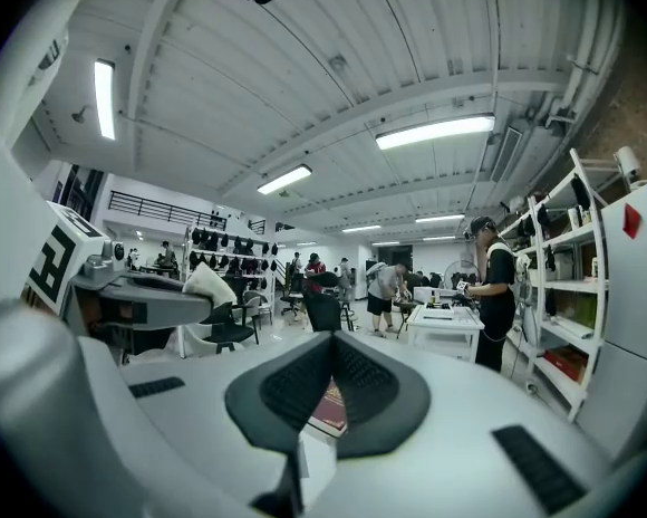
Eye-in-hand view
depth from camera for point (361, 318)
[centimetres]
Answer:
380.5 centimetres
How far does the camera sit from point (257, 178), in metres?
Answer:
2.910 metres
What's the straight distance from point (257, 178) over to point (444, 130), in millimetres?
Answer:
3031 millimetres
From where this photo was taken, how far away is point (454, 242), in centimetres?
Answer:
393.3 centimetres
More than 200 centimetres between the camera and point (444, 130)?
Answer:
No
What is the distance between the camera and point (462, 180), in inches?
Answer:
86.3 inches
